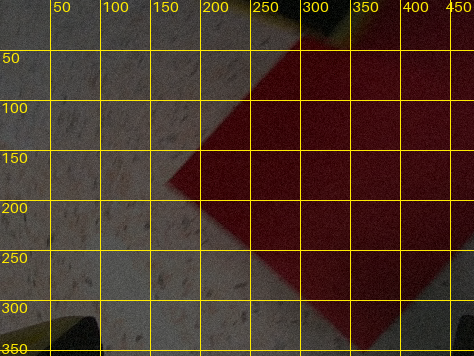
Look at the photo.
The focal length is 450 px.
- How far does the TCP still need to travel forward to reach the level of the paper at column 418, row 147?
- 8.8 centimetres
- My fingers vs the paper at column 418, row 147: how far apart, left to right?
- right by 5.4 centimetres
